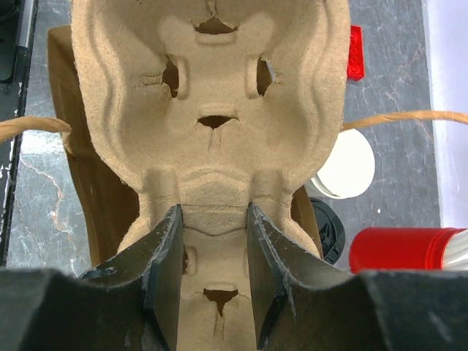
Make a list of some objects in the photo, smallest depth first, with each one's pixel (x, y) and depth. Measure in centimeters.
black plastic lid: [331, 229], 37.1 cm
white round lid: [349, 170], 38.1 cm
red cup: [373, 248], 47.8 cm

